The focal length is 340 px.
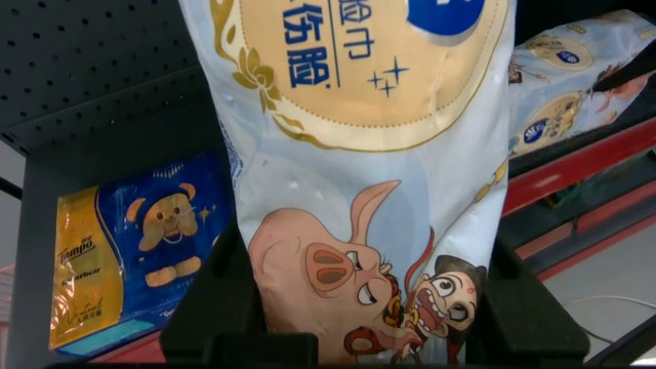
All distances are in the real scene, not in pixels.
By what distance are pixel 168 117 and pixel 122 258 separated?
0.234 meters

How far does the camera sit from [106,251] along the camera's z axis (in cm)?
29.5

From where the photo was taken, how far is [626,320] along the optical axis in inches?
44.77

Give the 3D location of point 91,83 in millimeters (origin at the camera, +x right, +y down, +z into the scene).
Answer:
(-292, -133, 418)

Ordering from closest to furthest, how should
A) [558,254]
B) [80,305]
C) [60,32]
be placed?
1. [80,305]
2. [60,32]
3. [558,254]

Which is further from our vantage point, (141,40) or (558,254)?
(558,254)

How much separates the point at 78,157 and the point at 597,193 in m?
1.052

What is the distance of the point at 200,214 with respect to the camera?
305mm

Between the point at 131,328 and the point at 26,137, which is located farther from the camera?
the point at 26,137

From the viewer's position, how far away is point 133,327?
0.275 meters

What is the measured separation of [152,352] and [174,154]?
9.04 inches

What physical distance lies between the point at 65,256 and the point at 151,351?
113 millimetres

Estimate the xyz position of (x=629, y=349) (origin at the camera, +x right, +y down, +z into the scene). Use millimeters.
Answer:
(344, 179, 382)

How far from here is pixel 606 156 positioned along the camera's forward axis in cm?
38.8

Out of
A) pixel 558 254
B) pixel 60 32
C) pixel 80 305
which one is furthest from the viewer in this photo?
pixel 558 254

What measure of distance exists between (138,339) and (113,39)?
0.333 m

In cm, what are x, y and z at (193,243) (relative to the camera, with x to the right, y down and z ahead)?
(-11.4, 4.5, 28.9)

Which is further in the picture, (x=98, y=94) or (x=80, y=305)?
(x=98, y=94)

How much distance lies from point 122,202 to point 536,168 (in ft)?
1.419

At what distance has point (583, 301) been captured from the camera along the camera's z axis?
1.176 m

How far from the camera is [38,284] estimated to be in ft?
1.125

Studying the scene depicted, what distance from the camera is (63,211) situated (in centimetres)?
32.6

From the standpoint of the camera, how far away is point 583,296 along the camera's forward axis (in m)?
1.184
